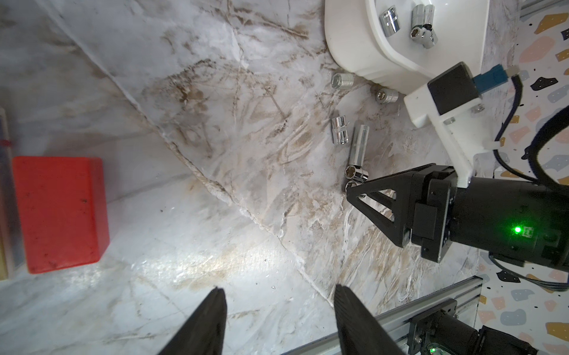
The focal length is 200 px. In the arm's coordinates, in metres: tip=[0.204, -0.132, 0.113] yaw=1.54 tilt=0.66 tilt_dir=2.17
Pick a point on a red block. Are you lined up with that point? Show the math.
Red block: at (60, 185)
Spot straight below the gripper: (221, 234)
Error right in the image ~ -0.090 m
Error up in the image ~ 0.050 m
Image right, in the arm's axes = (cos(yaw), sin(yaw)) = (cos(1.54), sin(1.54)) = (0.031, 1.000)
Image up, in the arm's axes = (-sin(yaw), cos(yaw)) = (-1.000, 0.031)
Move = error right * image right + error up * image up = -0.090 * (0.031, 1.000) + 0.050 * (-1.000, 0.031) = (-0.053, -0.088) m
Target = tip + move = (0.204, -0.132) + (-0.053, -0.088) = (0.151, -0.220) m
Length of the move = sqrt((-0.053)**2 + (-0.088)**2) = 0.103 m
Lined up (within 0.02 m)? 0.103 >= 0.02, so no
